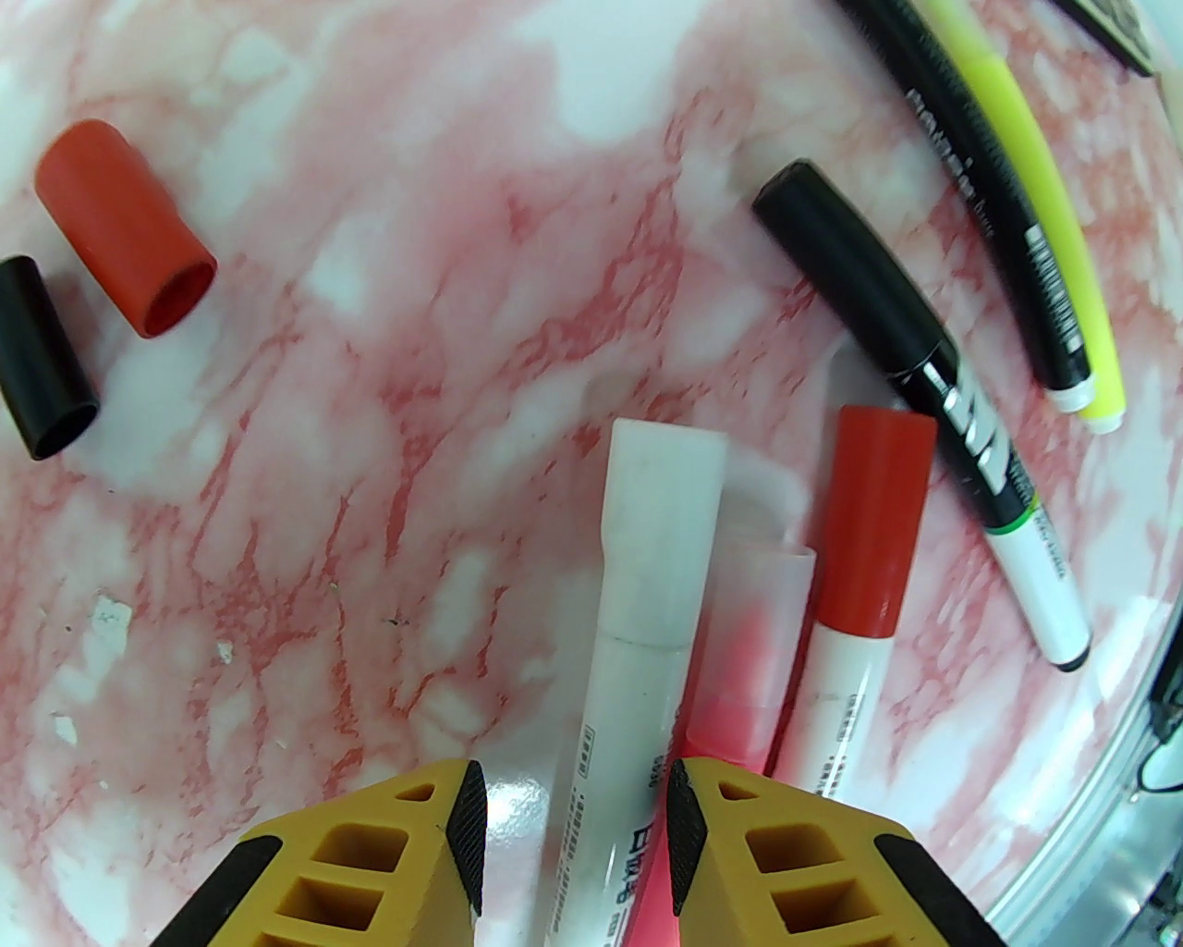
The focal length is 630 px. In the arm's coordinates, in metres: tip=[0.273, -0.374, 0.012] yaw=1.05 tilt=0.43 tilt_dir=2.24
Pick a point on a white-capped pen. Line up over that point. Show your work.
White-capped pen: pixel (652, 553)
Where the gripper would land: (534, 745)
Offset right in the image ≈ 0.015 m
Offset up in the image ≈ 0.036 m
Image right, in the arm's axes = (cos(yaw), sin(yaw)) = (cos(1.05), sin(1.05)) = (0.498, 0.867)
Image up, in the arm's axes = (-sin(yaw), cos(yaw)) = (-0.867, 0.498)
Move = offset right · image right + offset up · image up = 0.015 · (0.498, 0.867) + 0.036 · (-0.867, 0.498) = (-0.024, 0.031) m
Goal = tip + move = (0.273, -0.374) + (-0.024, 0.031) = (0.249, -0.343) m
Distance to move = √((-0.024)² + 0.031²) = 0.039 m
Lined up before the move (within 0.02 m)? 0.039 ≥ 0.02, so no
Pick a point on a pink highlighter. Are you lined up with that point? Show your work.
Pink highlighter: pixel (752, 646)
Where the gripper would land: (534, 745)
Offset right in the image ≈ 0.036 m
Offset up in the image ≈ 0.018 m
Image right, in the arm's axes = (cos(yaw), sin(yaw)) = (cos(1.05), sin(1.05)) = (0.498, 0.867)
Image up, in the arm's axes = (-sin(yaw), cos(yaw)) = (-0.867, 0.498)
Move = offset right · image right + offset up · image up = 0.036 · (0.498, 0.867) + 0.018 · (-0.867, 0.498) = (0.002, 0.040) m
Goal = tip + move = (0.273, -0.374) + (0.002, 0.040) = (0.275, -0.334) m
Distance to move = √(0.002² + 0.040²) = 0.040 m
Lined up (within 0.02 m)? 0.040 ≥ 0.02, so no
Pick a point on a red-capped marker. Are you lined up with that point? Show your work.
Red-capped marker: pixel (872, 518)
Where the gripper would land: (534, 745)
Offset right in the image ≈ 0.055 m
Offset up in the image ≈ 0.039 m
Image right, in the arm's axes = (cos(yaw), sin(yaw)) = (cos(1.05), sin(1.05)) = (0.498, 0.867)
Image up, in the arm's axes = (-sin(yaw), cos(yaw)) = (-0.867, 0.498)
Move = offset right · image right + offset up · image up = 0.055 · (0.498, 0.867) + 0.039 · (-0.867, 0.498) = (-0.006, 0.067) m
Goal = tip + move = (0.273, -0.374) + (-0.006, 0.067) = (0.267, -0.307) m
Distance to move = √((-0.006)² + 0.067²) = 0.067 m
Lined up (within 0.02 m)? 0.067 ≥ 0.02, so no
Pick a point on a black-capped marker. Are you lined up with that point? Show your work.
Black-capped marker: pixel (876, 297)
Where the gripper would land: (534, 745)
Offset right in the image ≈ 0.055 m
Offset up in the image ≈ 0.075 m
Image right, in the arm's axes = (cos(yaw), sin(yaw)) = (cos(1.05), sin(1.05)) = (0.498, 0.867)
Image up, in the arm's axes = (-sin(yaw), cos(yaw)) = (-0.867, 0.498)
Move = offset right · image right + offset up · image up = 0.055 · (0.498, 0.867) + 0.075 · (-0.867, 0.498) = (-0.038, 0.085) m
Goal = tip + move = (0.273, -0.374) + (-0.038, 0.085) = (0.235, -0.289) m
Distance to move = √((-0.038)² + 0.085²) = 0.093 m
Lined up (within 0.02 m)? 0.093 ≥ 0.02, so no
